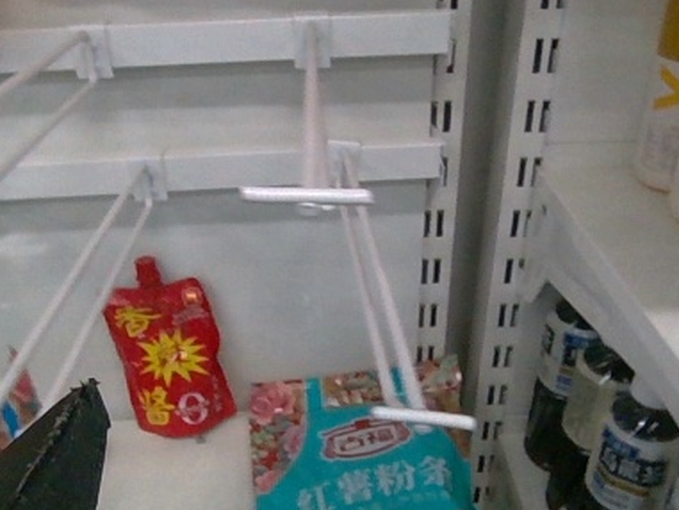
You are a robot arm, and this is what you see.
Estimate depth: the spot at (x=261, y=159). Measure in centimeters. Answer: It's roughly 54.4 centimeters from the lens.
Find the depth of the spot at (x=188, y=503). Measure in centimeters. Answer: 59.8 centimeters.
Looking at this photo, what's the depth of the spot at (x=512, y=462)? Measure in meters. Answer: It's about 0.712 meters away.
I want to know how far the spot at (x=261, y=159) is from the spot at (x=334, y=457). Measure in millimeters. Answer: approx 250 millimeters
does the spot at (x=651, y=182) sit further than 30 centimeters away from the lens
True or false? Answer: True
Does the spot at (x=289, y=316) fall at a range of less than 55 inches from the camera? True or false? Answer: True
